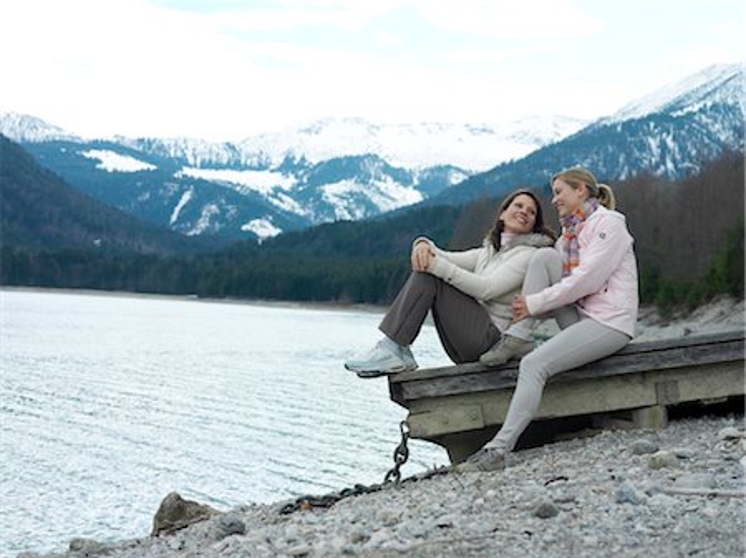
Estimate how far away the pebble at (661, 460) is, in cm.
825.0
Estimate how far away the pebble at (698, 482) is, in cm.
760.2
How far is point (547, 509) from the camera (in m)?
7.207
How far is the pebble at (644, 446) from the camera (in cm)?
888.3
